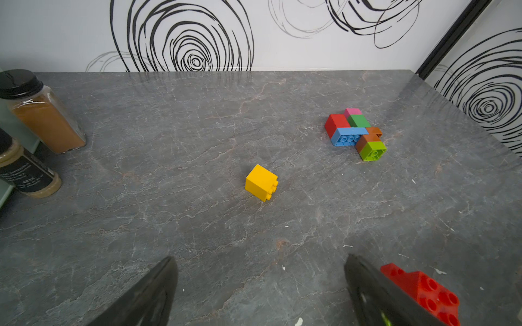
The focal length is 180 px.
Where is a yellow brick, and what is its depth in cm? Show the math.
Pixel: (261, 180)
Endpoints: (248, 175), (274, 191)
Size in pixels = sqrt((274 - 248)^2 + (191 - 175)^2) = 31 px
Physical size ≈ 4.6 cm
Depth = focal length * physical size / size in pixels = 180 * 4.6 / 31 = 26.7 cm
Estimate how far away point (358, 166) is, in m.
0.357
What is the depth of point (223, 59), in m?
0.480
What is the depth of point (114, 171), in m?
0.289
